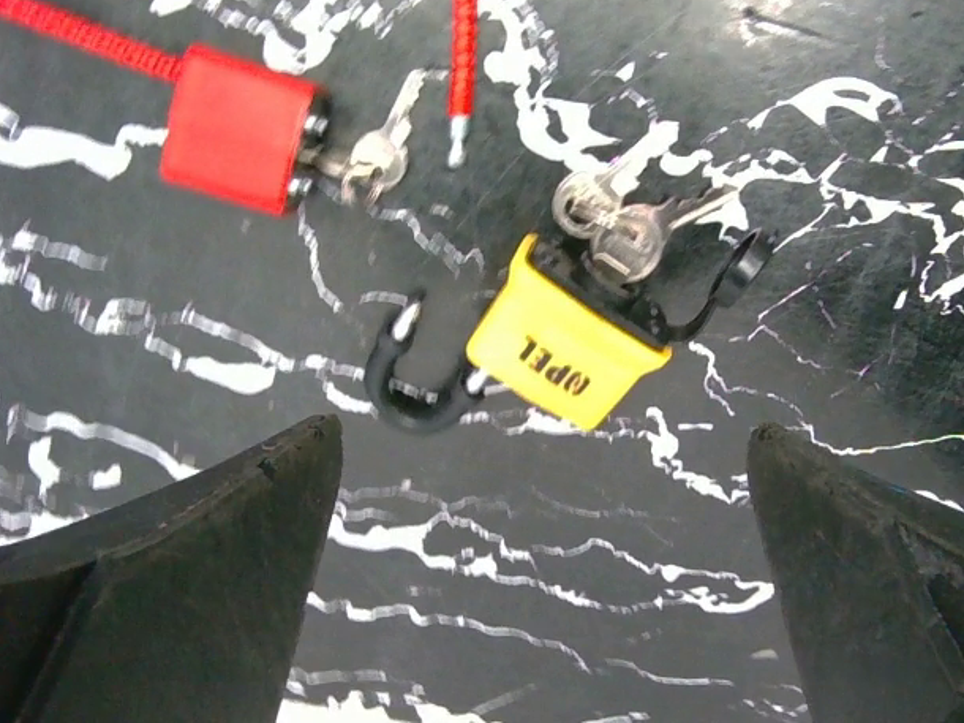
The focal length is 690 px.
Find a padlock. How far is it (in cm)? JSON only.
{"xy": [247, 109], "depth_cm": 16.3}
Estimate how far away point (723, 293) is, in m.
0.191
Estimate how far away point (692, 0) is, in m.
0.171
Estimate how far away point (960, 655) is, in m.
0.073
